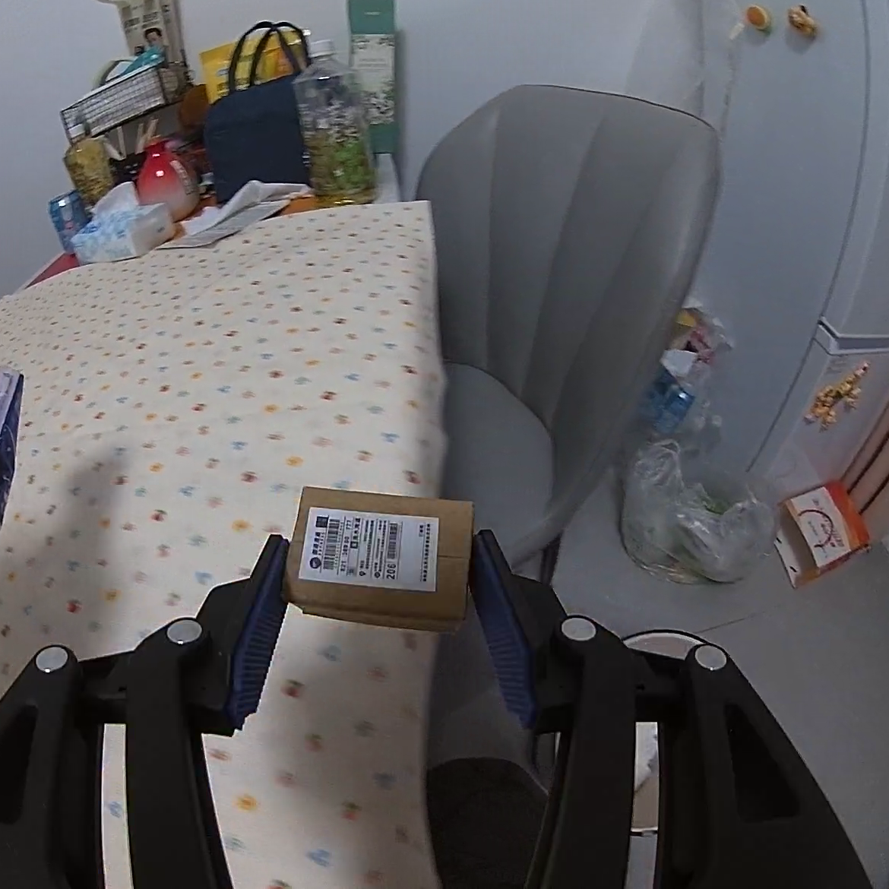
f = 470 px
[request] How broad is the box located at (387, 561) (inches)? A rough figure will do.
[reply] ~2 in.
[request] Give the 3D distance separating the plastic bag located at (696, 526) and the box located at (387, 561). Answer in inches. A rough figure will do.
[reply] ~36 in.
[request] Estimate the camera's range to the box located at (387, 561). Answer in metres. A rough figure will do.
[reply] ~0.11 m.
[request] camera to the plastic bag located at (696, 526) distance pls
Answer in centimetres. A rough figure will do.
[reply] ~76 cm.
